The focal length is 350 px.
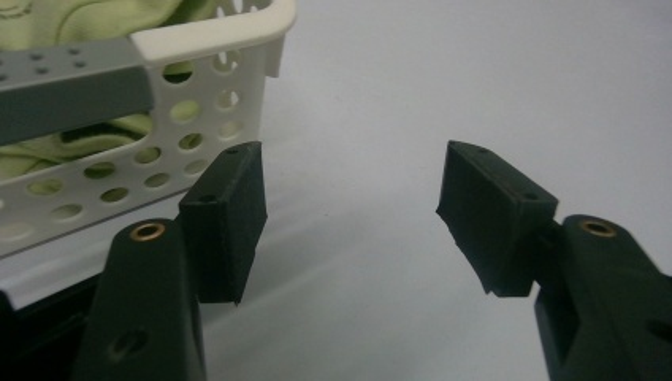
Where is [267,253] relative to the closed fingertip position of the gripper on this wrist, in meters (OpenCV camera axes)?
(-0.032, 0.029, 0.027)

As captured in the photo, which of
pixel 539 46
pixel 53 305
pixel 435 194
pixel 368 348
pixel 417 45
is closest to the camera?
pixel 53 305

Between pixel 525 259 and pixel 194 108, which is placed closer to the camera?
pixel 525 259

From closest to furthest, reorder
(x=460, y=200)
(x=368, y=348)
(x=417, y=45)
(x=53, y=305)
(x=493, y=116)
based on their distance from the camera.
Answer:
(x=53, y=305) < (x=460, y=200) < (x=368, y=348) < (x=493, y=116) < (x=417, y=45)

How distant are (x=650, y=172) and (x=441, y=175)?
157mm

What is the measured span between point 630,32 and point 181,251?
1.577 feet

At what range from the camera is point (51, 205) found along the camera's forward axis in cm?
10.4

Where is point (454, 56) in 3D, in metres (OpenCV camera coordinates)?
(0.086, -0.098, 0.251)

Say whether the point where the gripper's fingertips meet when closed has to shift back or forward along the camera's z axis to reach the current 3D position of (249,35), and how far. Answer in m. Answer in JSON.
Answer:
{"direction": "back", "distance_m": 0.021}

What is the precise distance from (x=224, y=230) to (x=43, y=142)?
61 mm

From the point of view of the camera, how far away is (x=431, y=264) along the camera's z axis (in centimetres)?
14.8

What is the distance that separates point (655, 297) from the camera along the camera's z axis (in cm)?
5.6

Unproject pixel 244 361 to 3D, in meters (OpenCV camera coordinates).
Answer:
(-0.030, 0.056, 0.112)

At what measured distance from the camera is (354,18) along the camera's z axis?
251 millimetres

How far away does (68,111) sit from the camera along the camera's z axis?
71 mm

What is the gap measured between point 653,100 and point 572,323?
0.320 meters

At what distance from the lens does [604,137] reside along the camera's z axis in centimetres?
23.5

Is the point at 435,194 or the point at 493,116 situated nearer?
the point at 435,194

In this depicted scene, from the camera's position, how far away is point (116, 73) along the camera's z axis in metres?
0.072

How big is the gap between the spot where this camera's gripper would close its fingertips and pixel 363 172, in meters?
0.062

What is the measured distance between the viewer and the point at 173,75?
9.5 centimetres

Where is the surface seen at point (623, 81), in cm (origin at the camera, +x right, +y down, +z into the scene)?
(24.4, -9.3, 29.1)

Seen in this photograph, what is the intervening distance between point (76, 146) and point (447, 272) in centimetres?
14.0

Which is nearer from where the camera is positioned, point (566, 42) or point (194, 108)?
point (194, 108)

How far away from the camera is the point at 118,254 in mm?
67

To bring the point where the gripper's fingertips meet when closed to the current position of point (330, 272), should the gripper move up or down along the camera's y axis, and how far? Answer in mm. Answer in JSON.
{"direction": "down", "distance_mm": 37}

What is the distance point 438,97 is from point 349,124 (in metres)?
0.070
